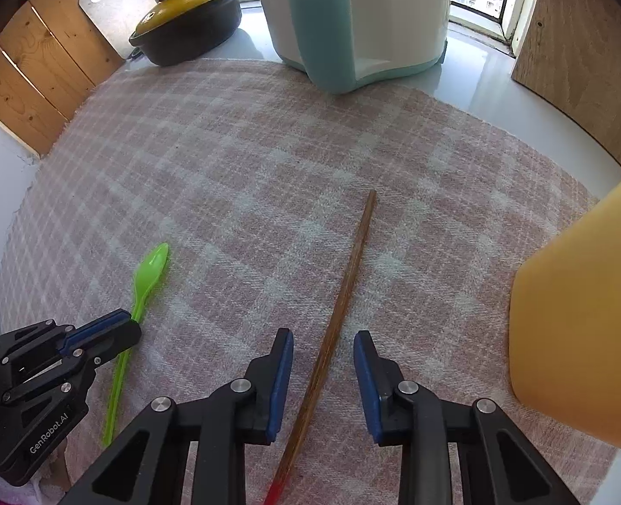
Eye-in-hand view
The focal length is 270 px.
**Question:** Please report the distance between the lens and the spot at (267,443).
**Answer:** Roughly 6.3 cm from the viewpoint.

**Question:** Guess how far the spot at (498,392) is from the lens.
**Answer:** Around 10.4 cm.

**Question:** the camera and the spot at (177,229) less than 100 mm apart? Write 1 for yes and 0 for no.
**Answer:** 0

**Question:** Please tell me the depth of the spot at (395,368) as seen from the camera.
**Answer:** Somewhere near 8.9 cm.

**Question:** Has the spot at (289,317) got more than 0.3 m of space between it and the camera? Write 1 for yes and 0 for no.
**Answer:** 0

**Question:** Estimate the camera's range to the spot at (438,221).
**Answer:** Somewhere near 14.1 cm.

